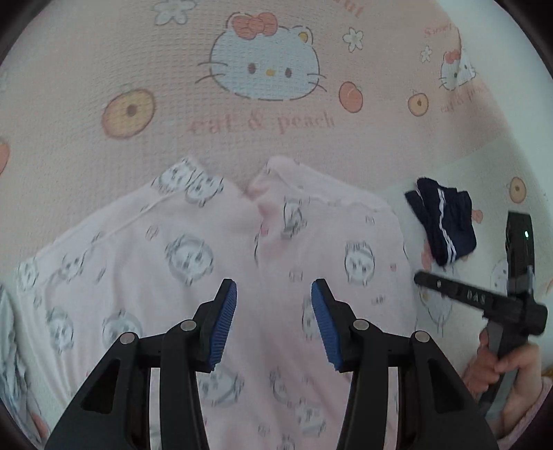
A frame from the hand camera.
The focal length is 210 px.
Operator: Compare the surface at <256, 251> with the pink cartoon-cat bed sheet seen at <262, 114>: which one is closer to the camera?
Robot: the surface at <256, 251>
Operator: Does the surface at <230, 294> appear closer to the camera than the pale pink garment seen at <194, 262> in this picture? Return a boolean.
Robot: true
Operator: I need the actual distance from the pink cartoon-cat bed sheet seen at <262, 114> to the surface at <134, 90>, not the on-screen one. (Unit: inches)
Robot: approximately 6.3 inches
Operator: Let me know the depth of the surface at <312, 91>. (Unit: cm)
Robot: approximately 26.6 centimeters
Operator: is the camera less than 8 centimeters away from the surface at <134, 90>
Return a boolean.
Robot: false
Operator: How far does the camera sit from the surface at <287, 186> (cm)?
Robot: approximately 24.4 centimeters
